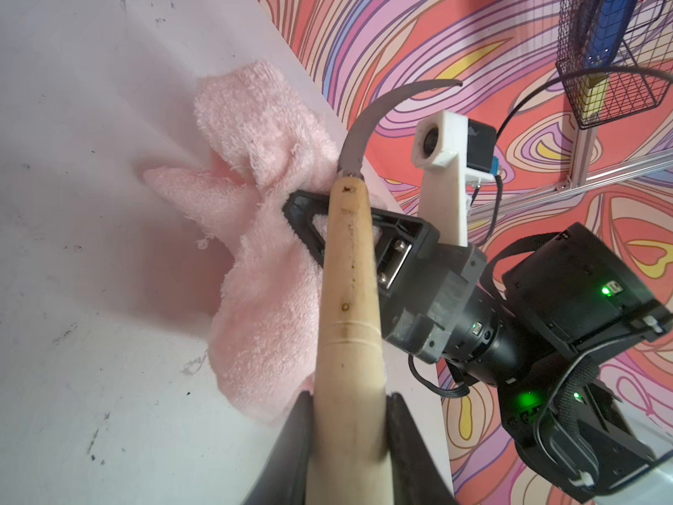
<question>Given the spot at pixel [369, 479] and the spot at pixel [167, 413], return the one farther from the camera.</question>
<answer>the spot at pixel [167, 413]</answer>
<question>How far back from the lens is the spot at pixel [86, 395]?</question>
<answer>Around 154 mm.</answer>
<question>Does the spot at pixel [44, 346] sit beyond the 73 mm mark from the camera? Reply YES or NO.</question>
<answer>YES</answer>
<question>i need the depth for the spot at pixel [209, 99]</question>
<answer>About 148 mm from the camera.</answer>
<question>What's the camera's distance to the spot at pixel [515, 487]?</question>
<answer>Around 612 mm.</answer>
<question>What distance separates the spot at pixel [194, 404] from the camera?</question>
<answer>Close to 200 mm.</answer>
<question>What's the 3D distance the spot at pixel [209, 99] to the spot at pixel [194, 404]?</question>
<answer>Straight line: 183 mm.</answer>
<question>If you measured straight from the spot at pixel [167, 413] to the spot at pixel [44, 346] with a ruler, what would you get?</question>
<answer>roughly 75 mm</answer>
